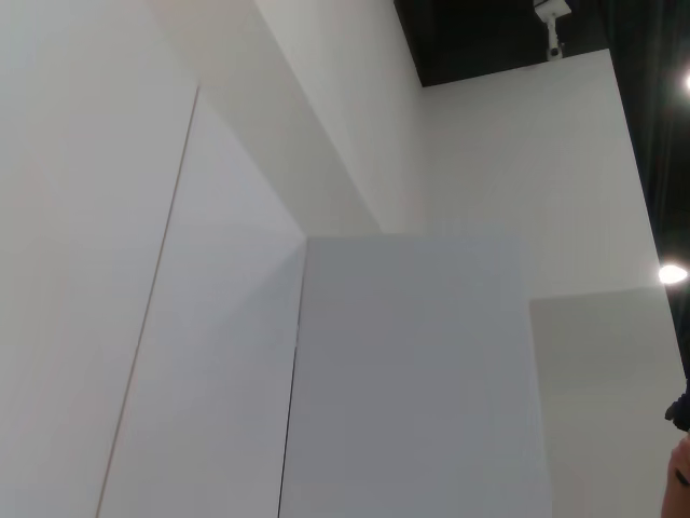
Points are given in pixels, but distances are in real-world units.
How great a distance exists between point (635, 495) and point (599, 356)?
1.315 ft

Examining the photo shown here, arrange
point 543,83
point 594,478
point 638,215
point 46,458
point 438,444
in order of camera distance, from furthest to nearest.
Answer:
point 543,83 > point 638,215 > point 594,478 > point 438,444 > point 46,458

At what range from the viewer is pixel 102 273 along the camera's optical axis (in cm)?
68.1

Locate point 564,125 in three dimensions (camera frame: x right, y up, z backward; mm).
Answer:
(847, 510, -2473)

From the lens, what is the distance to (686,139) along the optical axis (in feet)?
12.630

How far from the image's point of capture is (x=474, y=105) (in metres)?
2.701

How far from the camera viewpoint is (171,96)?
859 millimetres

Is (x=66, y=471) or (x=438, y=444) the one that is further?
(x=438, y=444)

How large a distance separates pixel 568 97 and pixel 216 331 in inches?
82.42

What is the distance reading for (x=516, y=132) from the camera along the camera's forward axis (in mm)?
2540

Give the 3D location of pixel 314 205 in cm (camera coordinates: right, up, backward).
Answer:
(-4.8, 11.7, -135.3)

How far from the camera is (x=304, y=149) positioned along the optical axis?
4.392 feet

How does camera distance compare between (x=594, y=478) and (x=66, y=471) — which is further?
(x=594, y=478)

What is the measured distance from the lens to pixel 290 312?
3.666ft

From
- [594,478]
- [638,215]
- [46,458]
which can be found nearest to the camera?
[46,458]

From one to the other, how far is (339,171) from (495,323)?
0.623 metres

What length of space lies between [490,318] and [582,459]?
0.958m

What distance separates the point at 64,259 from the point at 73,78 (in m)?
0.192

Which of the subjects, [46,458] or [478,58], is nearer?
[46,458]

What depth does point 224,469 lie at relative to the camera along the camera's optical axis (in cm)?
85.0

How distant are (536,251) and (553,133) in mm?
534

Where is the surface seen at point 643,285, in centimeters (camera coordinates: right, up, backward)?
(92.6, -7.1, -201.1)

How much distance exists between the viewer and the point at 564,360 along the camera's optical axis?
77.73 inches
